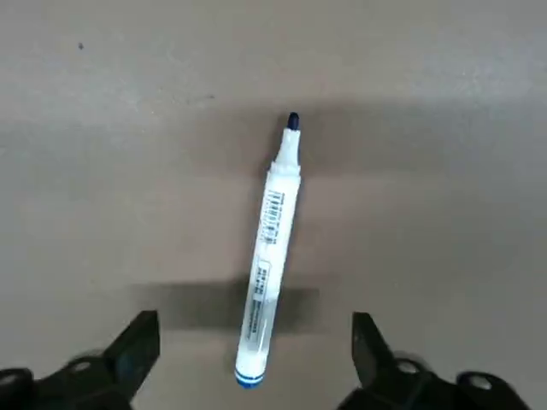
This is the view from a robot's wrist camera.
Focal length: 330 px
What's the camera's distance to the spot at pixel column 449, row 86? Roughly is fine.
About 0.15 meters.

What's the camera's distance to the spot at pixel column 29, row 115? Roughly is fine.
About 0.14 meters.

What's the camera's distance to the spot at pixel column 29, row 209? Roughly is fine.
About 0.15 meters.

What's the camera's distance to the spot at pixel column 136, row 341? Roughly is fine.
About 0.12 meters.

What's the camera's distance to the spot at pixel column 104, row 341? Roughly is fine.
About 0.17 meters.

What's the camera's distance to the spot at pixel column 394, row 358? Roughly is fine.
About 0.10 meters.

